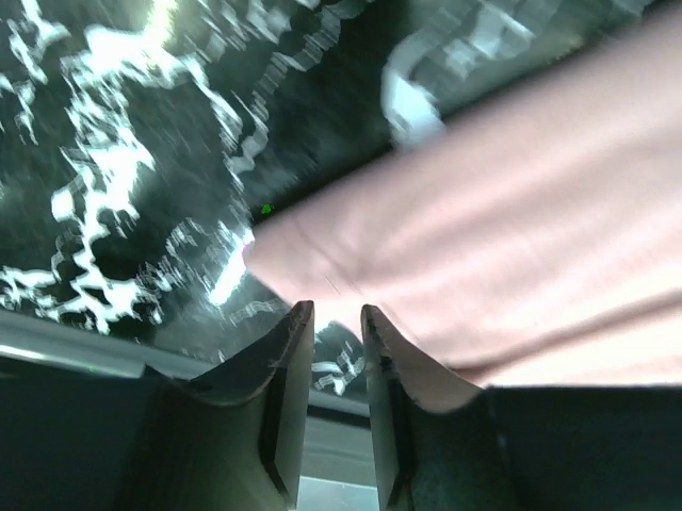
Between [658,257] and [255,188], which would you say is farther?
[658,257]

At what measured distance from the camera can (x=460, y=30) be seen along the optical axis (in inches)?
4.21

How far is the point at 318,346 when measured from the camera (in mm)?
223

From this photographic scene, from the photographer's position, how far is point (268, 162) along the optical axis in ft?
0.449

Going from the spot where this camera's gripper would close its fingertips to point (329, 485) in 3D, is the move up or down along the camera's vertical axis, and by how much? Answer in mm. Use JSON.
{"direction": "down", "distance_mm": 208}

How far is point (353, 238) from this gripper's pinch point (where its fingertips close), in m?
0.031

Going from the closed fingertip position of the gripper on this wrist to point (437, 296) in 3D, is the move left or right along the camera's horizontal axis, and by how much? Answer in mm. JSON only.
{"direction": "right", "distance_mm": 45}

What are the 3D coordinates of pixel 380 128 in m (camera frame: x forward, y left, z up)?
(0.128, -0.012, 0.040)

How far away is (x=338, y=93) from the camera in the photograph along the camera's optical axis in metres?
0.119

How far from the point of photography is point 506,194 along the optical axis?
147 millimetres

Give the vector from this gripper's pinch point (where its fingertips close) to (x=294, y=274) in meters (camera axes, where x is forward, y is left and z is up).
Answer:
(0.029, 0.019, 0.013)

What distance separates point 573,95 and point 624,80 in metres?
0.014

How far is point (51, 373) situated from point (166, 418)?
0.851 ft

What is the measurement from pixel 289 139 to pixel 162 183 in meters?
0.048

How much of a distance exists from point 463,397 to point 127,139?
123mm

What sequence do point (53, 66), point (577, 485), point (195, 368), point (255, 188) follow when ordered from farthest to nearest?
point (195, 368) > point (255, 188) > point (53, 66) > point (577, 485)

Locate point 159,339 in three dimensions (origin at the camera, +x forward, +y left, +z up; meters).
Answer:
(0.217, 0.096, -0.042)

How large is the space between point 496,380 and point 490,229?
0.125m

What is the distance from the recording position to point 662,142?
13.1 cm

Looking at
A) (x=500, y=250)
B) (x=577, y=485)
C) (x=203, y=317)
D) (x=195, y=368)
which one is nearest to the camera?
(x=577, y=485)

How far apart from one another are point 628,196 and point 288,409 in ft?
0.455

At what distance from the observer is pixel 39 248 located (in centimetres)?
16.6

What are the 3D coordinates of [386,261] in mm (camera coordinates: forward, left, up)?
(173, -18, -1)

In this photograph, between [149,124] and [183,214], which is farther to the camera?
[183,214]

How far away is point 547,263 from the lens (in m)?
0.174

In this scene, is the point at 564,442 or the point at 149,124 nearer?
the point at 564,442

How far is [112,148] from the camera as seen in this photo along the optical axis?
5.20 inches
